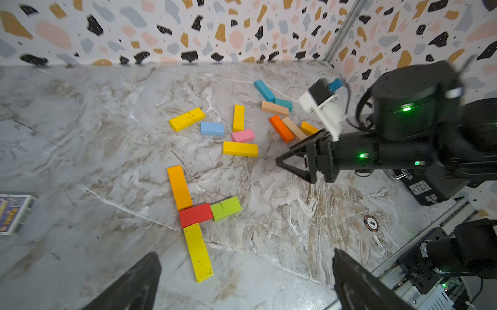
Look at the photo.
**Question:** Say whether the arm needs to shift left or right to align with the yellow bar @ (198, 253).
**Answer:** Easy: left.

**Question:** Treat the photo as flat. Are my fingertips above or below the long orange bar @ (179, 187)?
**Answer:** In the photo, the fingertips are below the long orange bar @ (179, 187).

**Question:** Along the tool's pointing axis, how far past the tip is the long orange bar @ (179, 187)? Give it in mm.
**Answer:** Estimated 234 mm.

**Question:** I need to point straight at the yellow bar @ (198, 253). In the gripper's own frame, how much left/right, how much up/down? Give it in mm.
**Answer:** To line the gripper up with the yellow bar @ (198, 253) in its own frame, it should move 83 mm left and 188 mm down.

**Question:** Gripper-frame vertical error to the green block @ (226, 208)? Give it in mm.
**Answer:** The up/down move of the end effector in its own frame that lines it up with the green block @ (226, 208) is 155 mm down.

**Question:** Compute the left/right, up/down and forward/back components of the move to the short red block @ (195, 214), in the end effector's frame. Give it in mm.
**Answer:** It's 98 mm left, 151 mm down and 197 mm forward.

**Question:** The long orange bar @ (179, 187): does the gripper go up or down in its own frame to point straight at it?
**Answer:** It's down.

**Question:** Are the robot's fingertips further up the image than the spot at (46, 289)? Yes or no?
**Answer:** Yes.

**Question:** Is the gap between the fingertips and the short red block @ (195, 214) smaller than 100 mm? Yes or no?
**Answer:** No.

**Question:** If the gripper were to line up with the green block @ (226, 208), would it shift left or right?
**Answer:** Left for the green block @ (226, 208).

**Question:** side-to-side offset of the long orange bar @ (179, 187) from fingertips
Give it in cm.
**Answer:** Approximately 13.5 cm left.

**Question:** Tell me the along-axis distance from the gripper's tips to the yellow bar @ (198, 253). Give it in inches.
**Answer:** Around 5.7 in forward.

